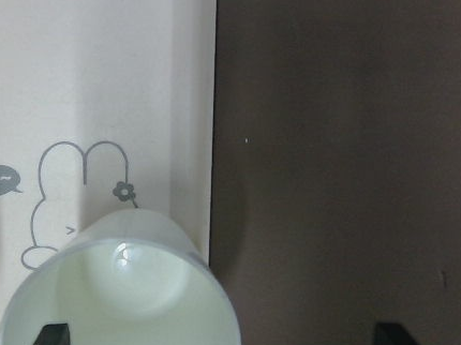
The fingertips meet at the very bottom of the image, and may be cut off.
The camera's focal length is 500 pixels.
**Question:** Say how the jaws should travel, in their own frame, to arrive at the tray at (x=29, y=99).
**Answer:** 8.6 centimetres left / 7.5 centimetres up / 7.7 centimetres forward

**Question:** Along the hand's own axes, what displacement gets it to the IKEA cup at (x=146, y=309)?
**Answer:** 3.3 centimetres left / 2.7 centimetres down / 8.0 centimetres forward

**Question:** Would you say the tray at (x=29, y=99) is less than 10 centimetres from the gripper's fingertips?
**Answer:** No

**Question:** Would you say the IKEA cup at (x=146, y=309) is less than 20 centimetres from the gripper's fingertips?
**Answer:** Yes

